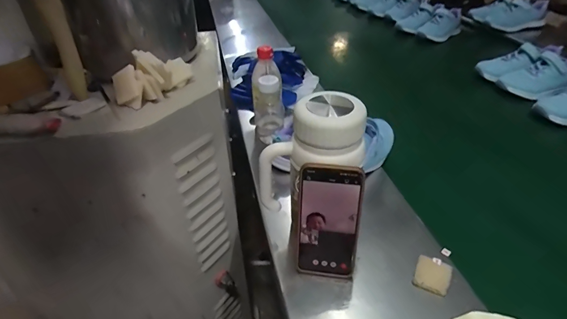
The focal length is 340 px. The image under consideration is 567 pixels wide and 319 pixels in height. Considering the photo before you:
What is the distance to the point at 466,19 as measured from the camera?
1.28 meters

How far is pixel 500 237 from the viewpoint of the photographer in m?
0.80

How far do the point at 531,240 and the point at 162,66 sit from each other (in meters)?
0.84

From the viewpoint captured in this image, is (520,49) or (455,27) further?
(455,27)

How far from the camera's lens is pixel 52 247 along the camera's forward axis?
1.823 ft

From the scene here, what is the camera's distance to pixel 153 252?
1.970 ft

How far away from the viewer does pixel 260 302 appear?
1.14 meters

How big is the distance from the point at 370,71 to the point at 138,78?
115.4cm

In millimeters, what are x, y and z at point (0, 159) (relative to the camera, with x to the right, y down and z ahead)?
(-363, 0, 438)

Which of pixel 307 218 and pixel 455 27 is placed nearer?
pixel 307 218

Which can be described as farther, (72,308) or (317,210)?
(72,308)

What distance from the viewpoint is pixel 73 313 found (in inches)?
26.03

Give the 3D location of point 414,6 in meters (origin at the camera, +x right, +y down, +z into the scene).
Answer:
(0.506, -0.595, 1.323)

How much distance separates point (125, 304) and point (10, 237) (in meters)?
0.25

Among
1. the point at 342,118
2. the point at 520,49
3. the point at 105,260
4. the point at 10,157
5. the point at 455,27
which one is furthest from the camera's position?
the point at 455,27

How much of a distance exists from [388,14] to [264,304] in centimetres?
120.1

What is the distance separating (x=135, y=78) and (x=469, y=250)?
2.668 ft

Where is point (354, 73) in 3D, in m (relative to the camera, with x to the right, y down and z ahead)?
(0.314, -0.377, 1.502)

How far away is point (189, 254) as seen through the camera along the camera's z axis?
2.048 ft

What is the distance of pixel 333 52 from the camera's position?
1512 millimetres

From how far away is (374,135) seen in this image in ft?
1.89

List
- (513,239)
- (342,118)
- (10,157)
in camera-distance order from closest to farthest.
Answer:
(342,118) < (10,157) < (513,239)

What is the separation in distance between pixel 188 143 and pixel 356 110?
0.841 feet
